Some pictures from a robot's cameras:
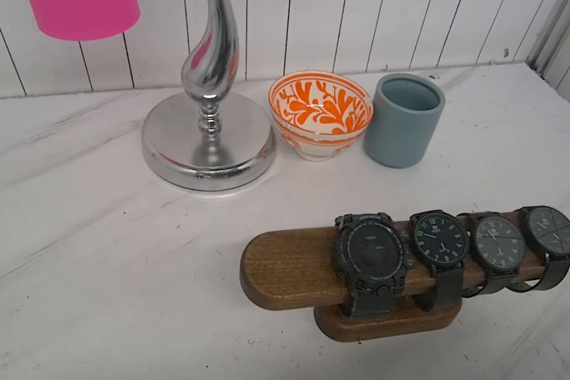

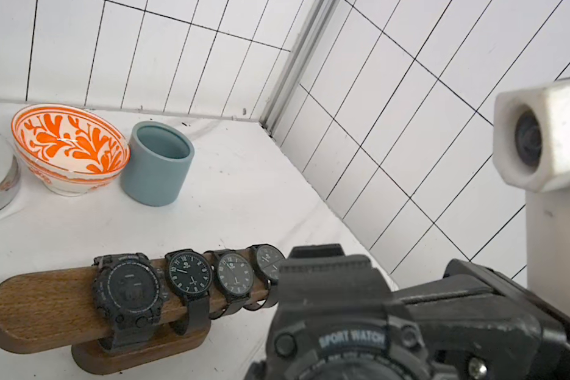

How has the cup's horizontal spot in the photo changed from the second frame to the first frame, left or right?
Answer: Right.
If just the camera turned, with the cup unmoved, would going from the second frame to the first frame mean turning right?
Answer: No.
